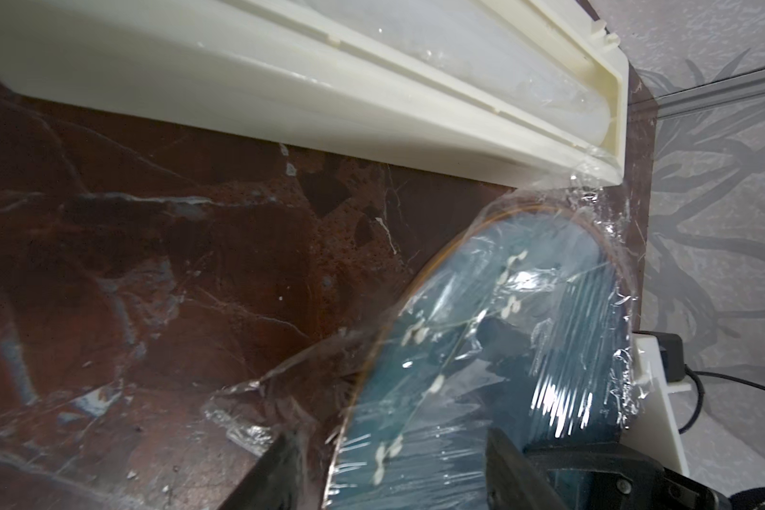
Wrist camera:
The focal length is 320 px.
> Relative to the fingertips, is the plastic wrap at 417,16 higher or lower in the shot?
higher
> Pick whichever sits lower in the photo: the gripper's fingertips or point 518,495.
point 518,495
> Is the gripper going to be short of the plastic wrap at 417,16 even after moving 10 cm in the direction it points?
no
